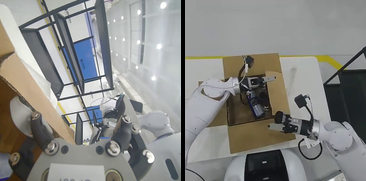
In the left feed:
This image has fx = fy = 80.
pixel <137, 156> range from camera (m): 0.07
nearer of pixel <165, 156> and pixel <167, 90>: pixel <165, 156>
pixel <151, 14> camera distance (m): 3.76
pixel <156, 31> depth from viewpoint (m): 3.85
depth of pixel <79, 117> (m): 1.71
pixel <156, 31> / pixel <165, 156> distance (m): 5.43
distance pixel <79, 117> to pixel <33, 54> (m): 1.38
